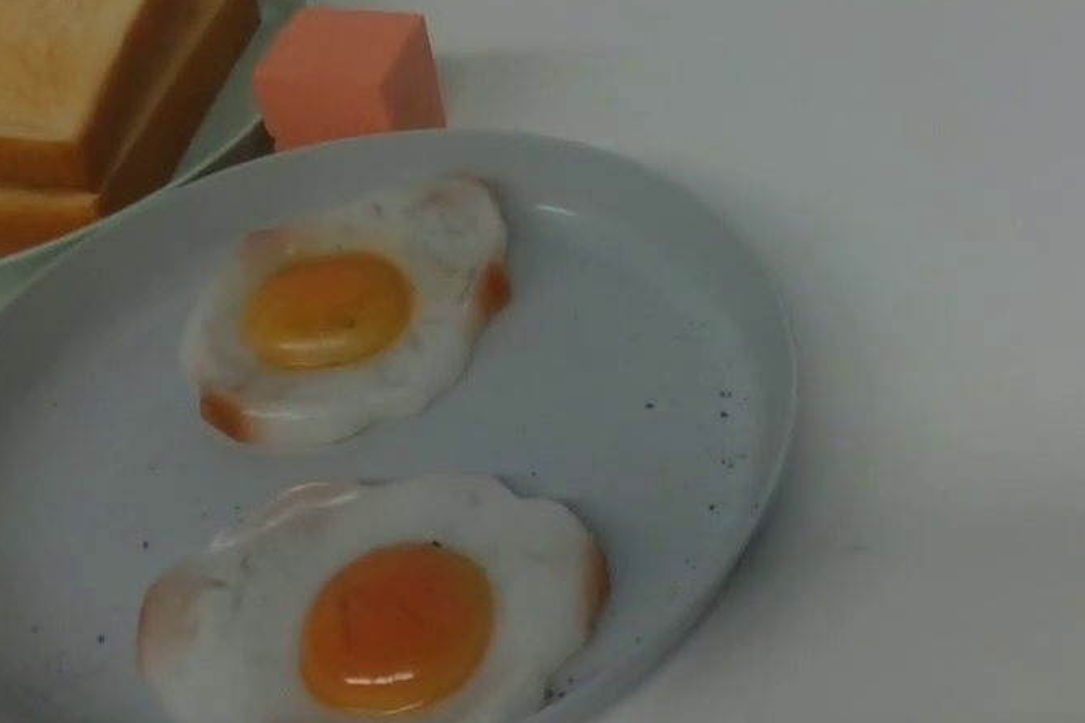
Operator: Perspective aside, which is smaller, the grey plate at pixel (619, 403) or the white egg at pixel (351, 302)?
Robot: The white egg
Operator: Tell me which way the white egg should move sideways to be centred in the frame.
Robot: Right
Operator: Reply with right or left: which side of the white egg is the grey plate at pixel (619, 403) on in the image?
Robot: Right
